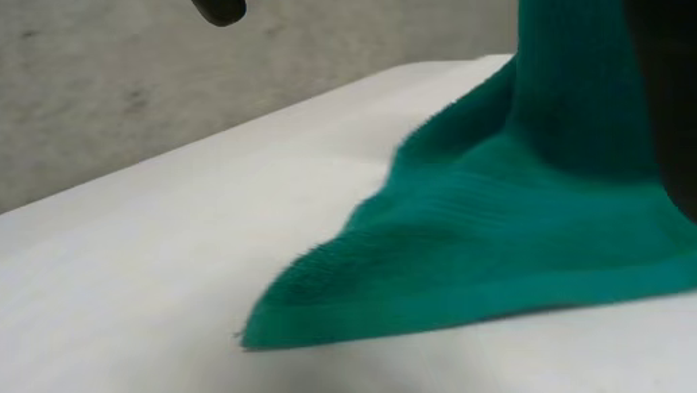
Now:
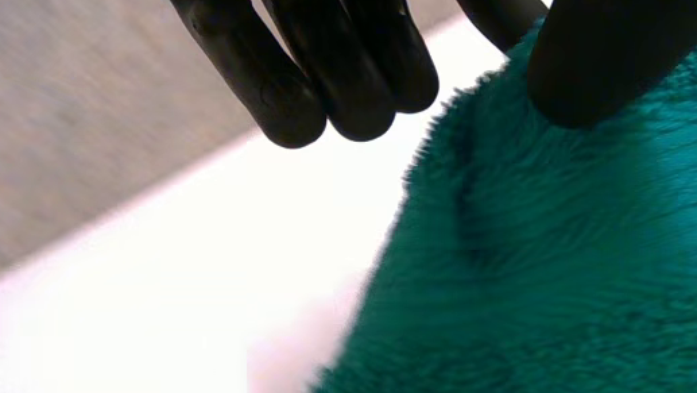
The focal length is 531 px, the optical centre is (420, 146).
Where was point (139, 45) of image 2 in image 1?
out of view
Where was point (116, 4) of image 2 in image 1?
out of view
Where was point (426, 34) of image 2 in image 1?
[131, 164]
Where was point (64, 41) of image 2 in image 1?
out of view
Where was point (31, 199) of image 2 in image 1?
out of view
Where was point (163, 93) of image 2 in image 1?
out of view
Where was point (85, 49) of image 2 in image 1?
out of view
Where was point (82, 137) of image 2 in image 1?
out of view
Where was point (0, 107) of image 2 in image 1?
out of view
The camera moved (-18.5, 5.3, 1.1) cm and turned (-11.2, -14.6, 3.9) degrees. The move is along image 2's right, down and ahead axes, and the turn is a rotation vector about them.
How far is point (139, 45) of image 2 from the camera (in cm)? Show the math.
Match in image 1: out of view, so can't triangulate
Depth by eye ≈ 51.0 cm
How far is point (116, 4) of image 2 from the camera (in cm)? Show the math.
Match in image 1: out of view, so can't triangulate
Depth by eye ≈ 49.4 cm
